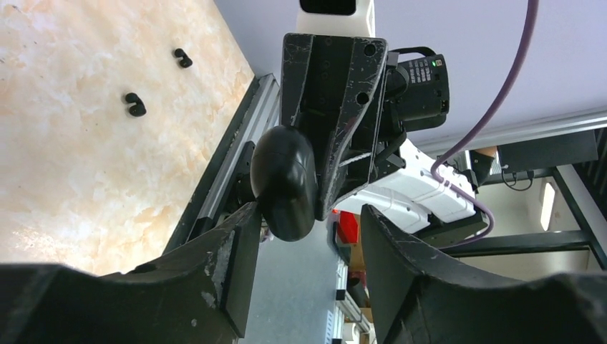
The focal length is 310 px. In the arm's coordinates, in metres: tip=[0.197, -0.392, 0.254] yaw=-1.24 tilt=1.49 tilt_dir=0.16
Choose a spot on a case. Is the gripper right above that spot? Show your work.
Case: pixel (284, 183)
Spot straight below the gripper: (31, 261)
Offset right in the image ≈ -0.024 m (measured parallel to the ground, though from here the point appears right of the landing spot)
Offset up in the image ≈ 0.005 m
Image right, in the arm's axes = (cos(yaw), sin(yaw)) = (cos(-1.24), sin(-1.24)) = (0.325, -0.946)
Image up, in the arm's axes = (-sin(yaw), cos(yaw)) = (0.946, 0.325)
Move = offset right × image right + offset up × image up = -0.024 × (0.325, -0.946) + 0.005 × (0.946, 0.325) = (-0.003, 0.024) m
Target = tip + move = (0.197, -0.392) + (-0.003, 0.024) = (0.194, -0.368) m
Distance to move = √((-0.003)² + 0.024²) = 0.024 m
Lined up (within 0.02 m)? 0.024 ≥ 0.02, so no
